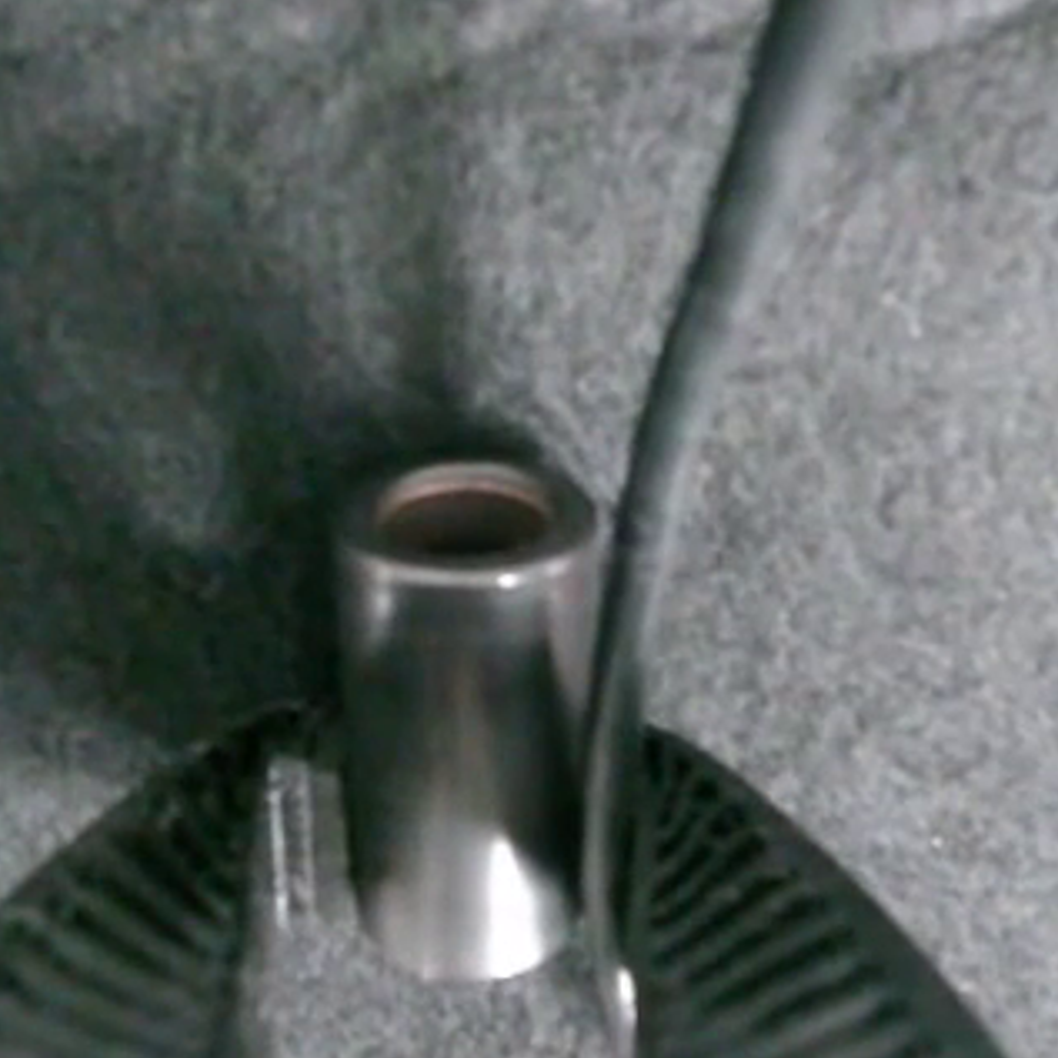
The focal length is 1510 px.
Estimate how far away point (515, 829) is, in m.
0.122
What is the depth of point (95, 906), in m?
0.098
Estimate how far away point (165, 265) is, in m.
0.139
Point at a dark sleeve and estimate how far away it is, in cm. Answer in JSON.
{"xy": [468, 699], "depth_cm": 11.5}
